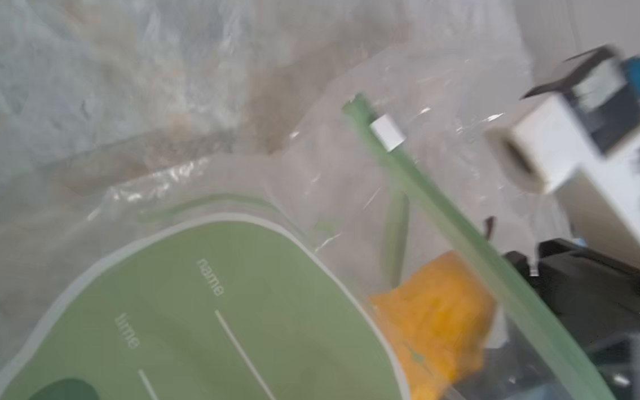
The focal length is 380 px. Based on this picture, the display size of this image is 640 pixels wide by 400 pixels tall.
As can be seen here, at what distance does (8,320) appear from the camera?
13.8 centimetres

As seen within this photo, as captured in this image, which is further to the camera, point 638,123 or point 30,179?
point 30,179

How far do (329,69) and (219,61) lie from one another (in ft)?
0.228

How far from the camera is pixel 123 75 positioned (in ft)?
0.564

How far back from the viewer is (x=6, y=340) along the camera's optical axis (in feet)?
0.448

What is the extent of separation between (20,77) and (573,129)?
0.628 ft

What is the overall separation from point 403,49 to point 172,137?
0.188 meters

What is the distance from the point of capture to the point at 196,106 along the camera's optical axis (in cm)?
18.8

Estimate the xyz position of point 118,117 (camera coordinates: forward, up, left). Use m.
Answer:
(0.168, 0.030, 0.078)

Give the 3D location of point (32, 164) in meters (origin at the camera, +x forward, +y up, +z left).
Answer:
(0.149, 0.011, 0.098)

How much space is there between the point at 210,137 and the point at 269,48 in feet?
0.203

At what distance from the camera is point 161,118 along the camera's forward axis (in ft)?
0.582

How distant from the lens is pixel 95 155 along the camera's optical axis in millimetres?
161

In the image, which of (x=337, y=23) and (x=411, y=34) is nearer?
(x=337, y=23)

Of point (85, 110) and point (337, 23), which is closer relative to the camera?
point (85, 110)

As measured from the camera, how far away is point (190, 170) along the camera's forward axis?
7.11 inches

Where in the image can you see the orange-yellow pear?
(440, 335)

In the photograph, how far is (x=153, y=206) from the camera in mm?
169
